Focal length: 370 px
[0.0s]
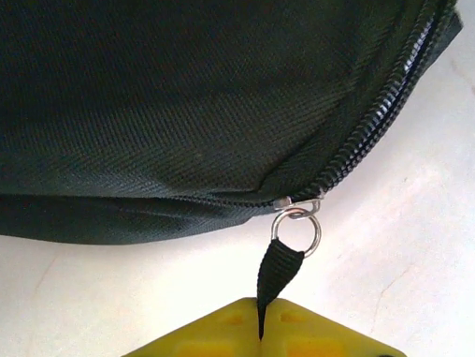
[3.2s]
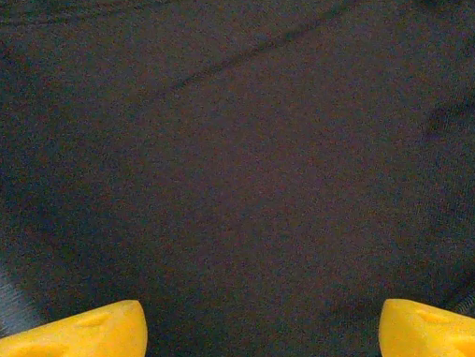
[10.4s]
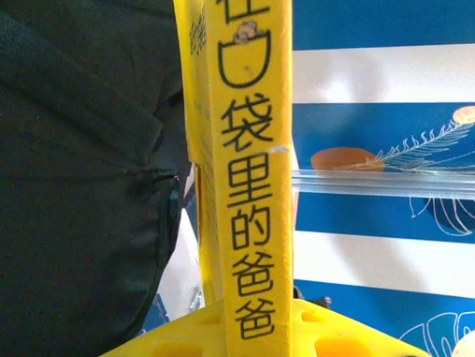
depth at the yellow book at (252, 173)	0.052 metres.
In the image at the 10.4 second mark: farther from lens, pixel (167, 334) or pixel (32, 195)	Pixel (32, 195).
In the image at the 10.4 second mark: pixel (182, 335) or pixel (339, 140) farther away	Pixel (339, 140).
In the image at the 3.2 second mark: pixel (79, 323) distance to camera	0.080 metres.
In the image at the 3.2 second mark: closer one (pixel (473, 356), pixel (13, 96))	Pixel (473, 356).
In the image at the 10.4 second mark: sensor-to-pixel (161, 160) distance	0.345 metres.
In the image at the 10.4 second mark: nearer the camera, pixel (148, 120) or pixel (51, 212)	Pixel (51, 212).
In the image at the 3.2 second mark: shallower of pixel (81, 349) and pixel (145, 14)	Pixel (81, 349).
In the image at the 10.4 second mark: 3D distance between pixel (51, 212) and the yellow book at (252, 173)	0.233 metres.
